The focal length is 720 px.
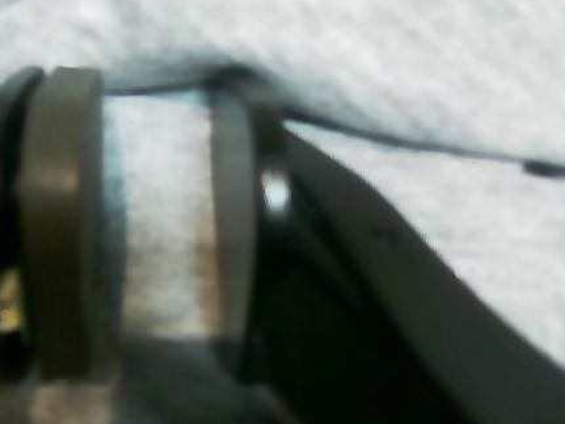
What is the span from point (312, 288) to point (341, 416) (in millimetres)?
15

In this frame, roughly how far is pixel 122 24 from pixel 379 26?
39mm

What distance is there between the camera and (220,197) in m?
0.108

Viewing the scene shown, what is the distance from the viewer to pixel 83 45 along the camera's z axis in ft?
0.354

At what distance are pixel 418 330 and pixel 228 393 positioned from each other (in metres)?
0.044

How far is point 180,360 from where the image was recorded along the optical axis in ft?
0.350

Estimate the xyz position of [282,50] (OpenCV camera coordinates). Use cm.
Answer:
(0.0, -2.4, 10.9)

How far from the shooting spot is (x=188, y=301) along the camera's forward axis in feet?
0.355

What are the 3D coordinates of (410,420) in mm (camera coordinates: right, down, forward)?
(11, 19, 72)

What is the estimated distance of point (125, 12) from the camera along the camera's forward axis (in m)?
0.107

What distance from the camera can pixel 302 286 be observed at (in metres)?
0.091

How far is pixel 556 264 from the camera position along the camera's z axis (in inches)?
4.62

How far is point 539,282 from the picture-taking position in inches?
4.56

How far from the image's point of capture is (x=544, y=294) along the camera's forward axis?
0.116 metres

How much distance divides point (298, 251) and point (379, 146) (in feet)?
0.104

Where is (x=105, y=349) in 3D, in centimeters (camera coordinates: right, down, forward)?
(-2.7, 2.1, 10.7)

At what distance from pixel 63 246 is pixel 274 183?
0.092 feet
